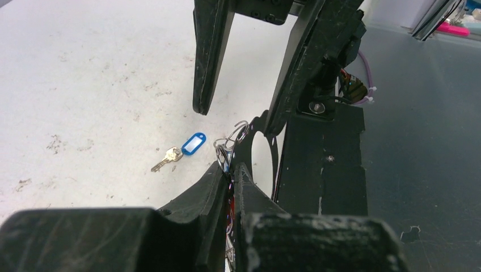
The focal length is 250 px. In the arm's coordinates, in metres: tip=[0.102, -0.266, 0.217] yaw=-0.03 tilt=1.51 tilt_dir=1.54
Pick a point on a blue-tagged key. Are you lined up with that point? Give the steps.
Blue-tagged key: pixel (197, 139)
Going straight down, the gripper lands at: (222, 245)
Offset right in the image ≈ -0.049 m
Offset up in the image ≈ 0.161 m
Image right, in the arm's axes = (cos(yaw), sin(yaw)) = (cos(-0.03), sin(-0.03)) = (1.000, -0.030)
Image up, in the arm's axes = (-sin(yaw), cos(yaw)) = (0.030, 1.000)
Move = offset right × image right + offset up × image up = -0.049 × (1.000, -0.030) + 0.161 × (0.030, 1.000) = (-0.044, 0.162) m
New position = tip + move = (0.102, -0.266) + (-0.044, 0.162) = (0.058, -0.104) m
Length of the move = √((-0.044)² + 0.162²) = 0.168 m
Lined up (within 0.02 m)? 0.168 ≥ 0.02, so no
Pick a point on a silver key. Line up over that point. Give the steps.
Silver key: pixel (174, 154)
Going straight down, the gripper lands at: (222, 245)
Offset right in the image ≈ -0.082 m
Offset up in the image ≈ 0.131 m
Image right, in the arm's axes = (cos(yaw), sin(yaw)) = (cos(-0.03), sin(-0.03)) = (1.000, -0.030)
Image up, in the arm's axes = (-sin(yaw), cos(yaw)) = (0.030, 1.000)
Move = offset right × image right + offset up × image up = -0.082 × (1.000, -0.030) + 0.131 × (0.030, 1.000) = (-0.078, 0.133) m
New position = tip + move = (0.102, -0.266) + (-0.078, 0.133) = (0.024, -0.133) m
Length of the move = √((-0.078)² + 0.133²) = 0.154 m
Already lined up (within 0.02 m)? 0.154 ≥ 0.02, so no
